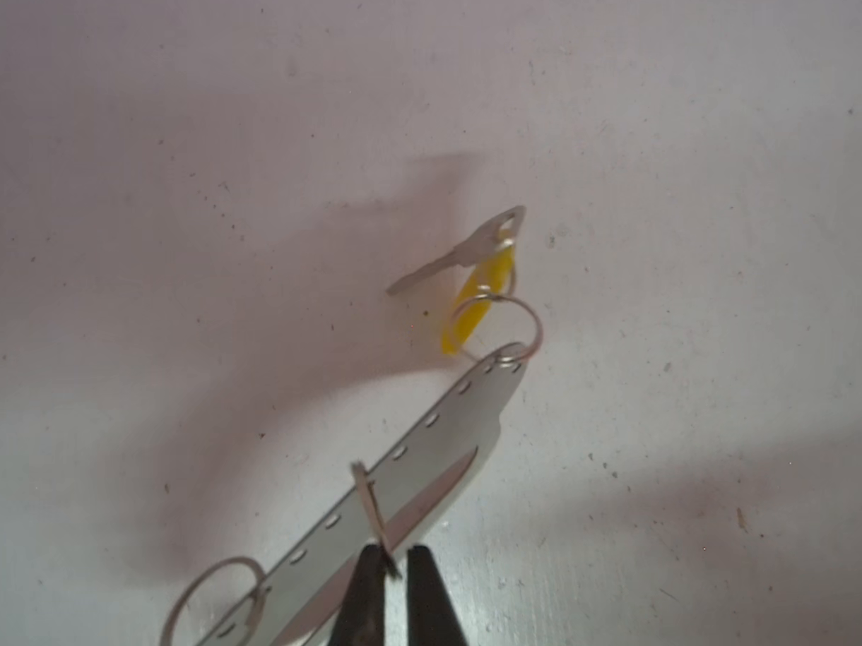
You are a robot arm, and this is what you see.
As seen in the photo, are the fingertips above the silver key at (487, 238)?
No.

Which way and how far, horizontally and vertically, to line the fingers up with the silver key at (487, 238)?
4 cm to the right and 3 cm up to line up with the silver key at (487, 238).

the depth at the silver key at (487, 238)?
Close to 18 cm.

